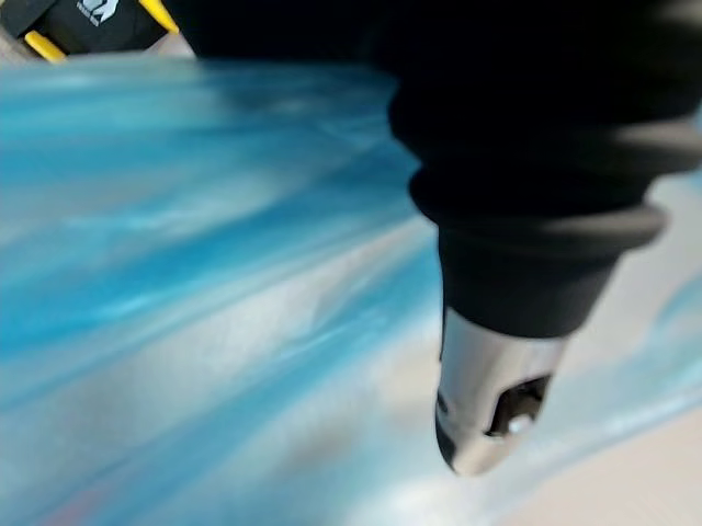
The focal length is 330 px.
In the depth comparison of point (556, 221) and point (446, 372), the closer one is point (556, 221).
The direct distance between point (601, 175) and point (625, 186) works out to 6 mm.
The distance from the camera to point (625, 186) is 63 mm.
The range from the camera to point (601, 175) is 62 mm.
The Euclidean distance from point (520, 423) to point (446, 341) measures 32 mm.
The photo places point (467, 442) at a depth of 105 mm.
